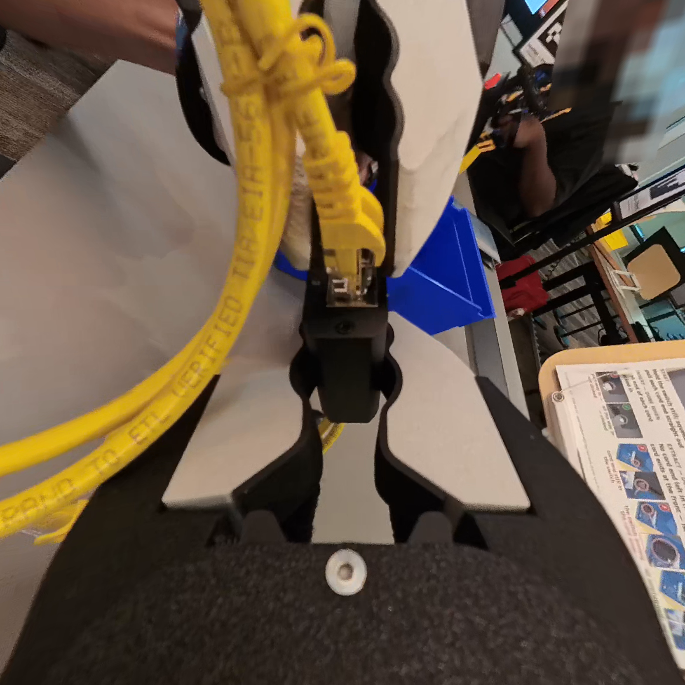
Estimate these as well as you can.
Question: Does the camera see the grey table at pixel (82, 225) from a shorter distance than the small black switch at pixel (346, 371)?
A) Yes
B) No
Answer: B

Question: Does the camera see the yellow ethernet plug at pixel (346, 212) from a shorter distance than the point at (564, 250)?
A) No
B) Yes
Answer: B

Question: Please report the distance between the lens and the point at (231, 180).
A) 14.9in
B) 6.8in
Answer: A

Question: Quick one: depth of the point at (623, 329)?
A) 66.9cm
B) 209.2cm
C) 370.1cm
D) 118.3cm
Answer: B

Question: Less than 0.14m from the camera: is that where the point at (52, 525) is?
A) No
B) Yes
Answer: A

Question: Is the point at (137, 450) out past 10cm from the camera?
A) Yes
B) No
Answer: B

